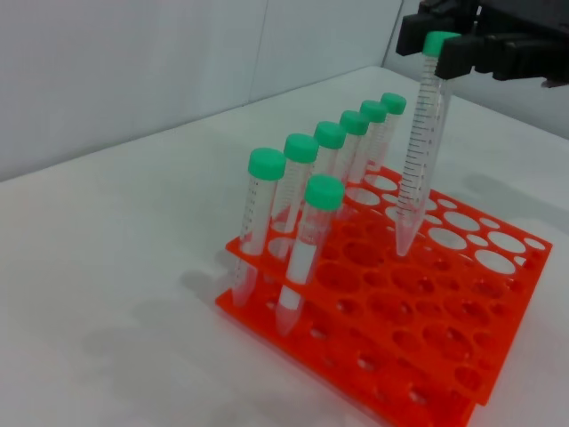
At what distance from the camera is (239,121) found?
1.944 ft

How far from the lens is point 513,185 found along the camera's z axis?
61.1 centimetres

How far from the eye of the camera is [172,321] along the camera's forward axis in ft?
1.057

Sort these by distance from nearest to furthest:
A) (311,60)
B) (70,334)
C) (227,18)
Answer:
(70,334), (227,18), (311,60)

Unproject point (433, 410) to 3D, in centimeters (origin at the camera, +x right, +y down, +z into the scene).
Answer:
(8.4, 10.6, 29.7)

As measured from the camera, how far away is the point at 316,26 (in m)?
0.701

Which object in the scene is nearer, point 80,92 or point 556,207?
point 80,92

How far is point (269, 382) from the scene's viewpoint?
30.0cm

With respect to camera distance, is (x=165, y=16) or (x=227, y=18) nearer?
(x=165, y=16)

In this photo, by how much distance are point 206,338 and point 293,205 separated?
0.094 metres

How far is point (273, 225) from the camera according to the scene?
1.079ft

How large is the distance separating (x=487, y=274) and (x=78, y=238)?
27.3cm

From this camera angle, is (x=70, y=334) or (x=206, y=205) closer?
(x=70, y=334)

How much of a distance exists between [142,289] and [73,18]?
20.9 centimetres

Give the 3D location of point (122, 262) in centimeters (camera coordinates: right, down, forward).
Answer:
(-10.2, 3.0, 35.6)

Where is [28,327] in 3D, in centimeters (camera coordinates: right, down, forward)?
(-13.5, 6.0, 29.7)

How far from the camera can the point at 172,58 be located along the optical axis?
50.3 centimetres

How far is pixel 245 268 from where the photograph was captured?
317 millimetres

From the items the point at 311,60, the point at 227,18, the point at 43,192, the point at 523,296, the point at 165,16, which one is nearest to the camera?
the point at 523,296

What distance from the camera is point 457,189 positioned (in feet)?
1.867

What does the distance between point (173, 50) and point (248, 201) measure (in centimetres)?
26.3

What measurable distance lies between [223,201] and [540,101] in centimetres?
62.3

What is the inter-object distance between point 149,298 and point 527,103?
73.7cm
